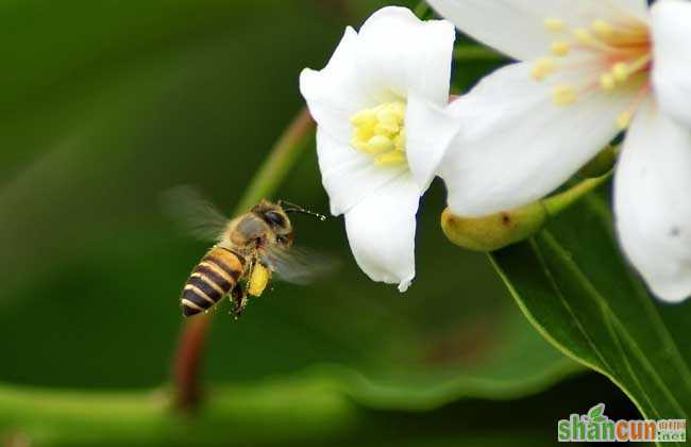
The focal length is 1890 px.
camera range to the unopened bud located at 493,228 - 17.8 cm
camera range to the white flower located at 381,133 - 17.8 cm
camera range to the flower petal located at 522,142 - 17.0 cm
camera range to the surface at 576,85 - 17.4 cm
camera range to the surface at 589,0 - 17.4 cm
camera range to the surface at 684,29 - 15.8 cm
